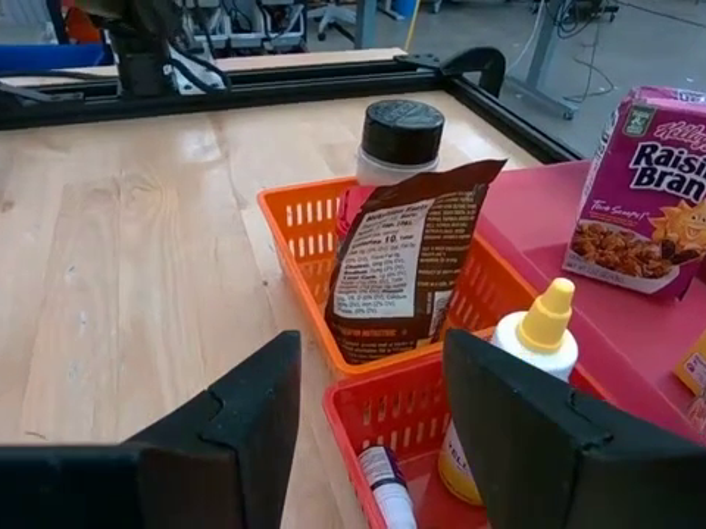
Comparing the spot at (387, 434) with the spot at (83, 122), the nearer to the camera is the spot at (387, 434).
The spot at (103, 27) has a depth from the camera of 465 millimeters.
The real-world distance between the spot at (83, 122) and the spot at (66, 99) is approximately 27 millimeters.
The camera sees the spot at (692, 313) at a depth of 319 millimeters.
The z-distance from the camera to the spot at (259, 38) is 1995 millimeters.
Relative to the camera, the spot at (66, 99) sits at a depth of 472 millimeters.
